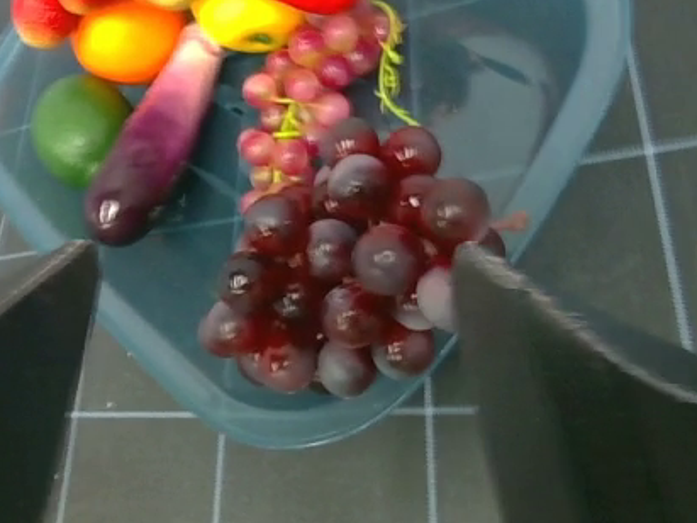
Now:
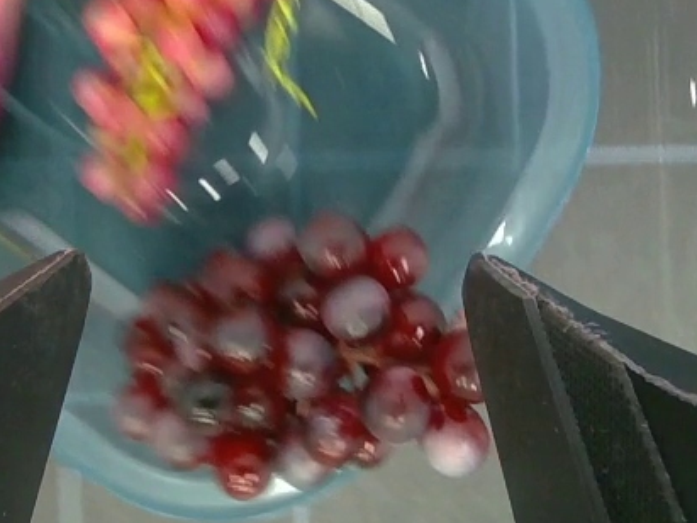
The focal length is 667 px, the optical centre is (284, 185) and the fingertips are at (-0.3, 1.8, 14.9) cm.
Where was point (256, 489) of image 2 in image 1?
[292, 378]
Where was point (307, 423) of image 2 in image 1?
[326, 301]
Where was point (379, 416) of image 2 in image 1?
[366, 269]
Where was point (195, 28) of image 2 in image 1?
[314, 73]
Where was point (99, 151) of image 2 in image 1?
[252, 187]
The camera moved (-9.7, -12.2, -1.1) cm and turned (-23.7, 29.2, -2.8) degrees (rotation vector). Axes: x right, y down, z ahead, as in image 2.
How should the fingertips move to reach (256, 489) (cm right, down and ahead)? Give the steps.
In image 1: (292, 378)
Lens distortion: small
With the camera's turn undone = (292, 378) rotated by (23.7, -29.2, 2.8) degrees = (-81, 88)
Parallax in y = 88 - 489 = -401 px
Pixels from centre = 88 - 185 = -97 px
Depth = (focal length · move down - pixels from centre · move ahead) / parallax = (667 · (-12.2) - (-97) · (-1.1)) / (-401) = (-8137.4 - 106.7) / (-401) = -8244.1 / (-401) = 20.6 cm
Right of the camera = (x - centre x) · depth / focal length = (256 - 284) · 20.6 / 667 = -0.9 cm
Down from the camera = (y - centre y) · depth / focal length = (489 - 185) · 20.6 / 667 = 9.4 cm
From the fingertips = (right, down, depth) - fingertips = (-0.9, 9.4, 20.6) - (-0.3, 1.8, 14.9) = (-0.6, 7.6, 5.7) cm
Between the fingers? no
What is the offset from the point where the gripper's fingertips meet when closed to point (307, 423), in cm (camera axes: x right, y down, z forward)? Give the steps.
In image 1: (326, 301)
Lens distortion: small
With the camera's turn undone = (326, 301) rotated by (23.7, -29.2, 2.8) degrees = (-43, 4)
Parallax in y = 4 - 423 = -419 px
Pixels from centre = 4 - 185 = -181 px
Depth = (focal length · move down - pixels from centre · move ahead) / parallax = (667 · (-12.2) - (-181) · (-1.1)) / (-419) = (-8137.4 - 199.1) / (-419) = -8336.5 / (-419) = 19.9 cm
Right of the camera = (x - centre x) · depth / focal length = (307 - 284) · 19.9 / 667 = 0.7 cm
Down from the camera = (y - centre y) · depth / focal length = (423 - 185) · 19.9 / 667 = 7.1 cm
From the fingertips = (right, down, depth) - fingertips = (0.7, 7.1, 19.9) - (-0.3, 1.8, 14.9) = (1.0, 5.3, 5.0) cm
Between the fingers? no
